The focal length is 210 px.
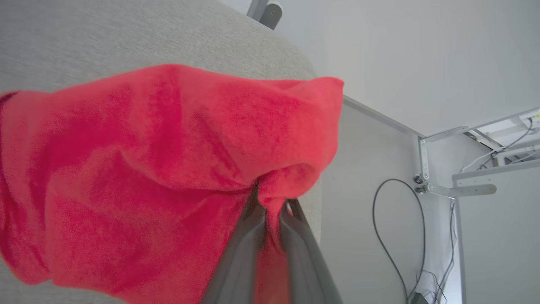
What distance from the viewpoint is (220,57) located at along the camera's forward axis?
0.269 meters

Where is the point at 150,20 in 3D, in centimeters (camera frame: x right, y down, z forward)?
(-13.8, -15.2, 23.6)

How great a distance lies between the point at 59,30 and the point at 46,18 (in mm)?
18

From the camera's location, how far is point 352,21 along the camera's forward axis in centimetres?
54.1

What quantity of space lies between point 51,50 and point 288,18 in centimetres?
52.1

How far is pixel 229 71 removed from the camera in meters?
0.269

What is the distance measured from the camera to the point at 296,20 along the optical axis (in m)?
0.554

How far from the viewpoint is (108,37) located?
8.15 inches

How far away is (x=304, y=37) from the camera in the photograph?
1.980ft

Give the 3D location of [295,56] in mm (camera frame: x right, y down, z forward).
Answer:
(46, -161, 350)

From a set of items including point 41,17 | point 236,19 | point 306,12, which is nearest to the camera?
point 41,17

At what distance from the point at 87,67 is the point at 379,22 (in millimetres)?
633

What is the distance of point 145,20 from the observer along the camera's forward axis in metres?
0.233

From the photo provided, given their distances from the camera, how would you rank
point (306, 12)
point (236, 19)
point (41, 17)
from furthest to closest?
point (306, 12) → point (236, 19) → point (41, 17)

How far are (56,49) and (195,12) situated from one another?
0.531 feet

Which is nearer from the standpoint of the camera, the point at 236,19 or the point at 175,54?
the point at 175,54

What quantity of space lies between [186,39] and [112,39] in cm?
7.7

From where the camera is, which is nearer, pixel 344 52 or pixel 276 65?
pixel 276 65

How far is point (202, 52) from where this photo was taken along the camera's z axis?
0.258 m

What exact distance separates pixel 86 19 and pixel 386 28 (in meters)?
0.642

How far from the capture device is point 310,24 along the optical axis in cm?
56.2

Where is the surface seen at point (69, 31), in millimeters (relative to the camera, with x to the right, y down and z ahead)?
(-194, -117, 190)
